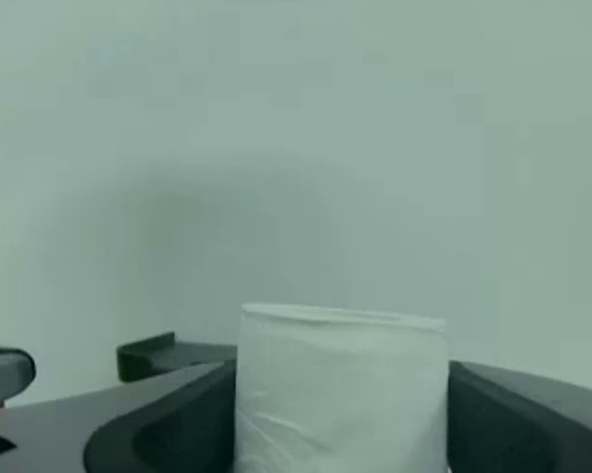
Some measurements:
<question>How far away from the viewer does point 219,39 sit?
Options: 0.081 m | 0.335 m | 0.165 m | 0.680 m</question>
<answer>0.335 m</answer>
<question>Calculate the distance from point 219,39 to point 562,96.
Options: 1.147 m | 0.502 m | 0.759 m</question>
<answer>0.502 m</answer>
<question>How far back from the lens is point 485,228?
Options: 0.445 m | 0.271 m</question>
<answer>0.271 m</answer>
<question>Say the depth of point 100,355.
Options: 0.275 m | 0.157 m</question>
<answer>0.275 m</answer>
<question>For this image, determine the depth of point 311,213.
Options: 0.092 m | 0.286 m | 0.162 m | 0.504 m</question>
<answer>0.286 m</answer>
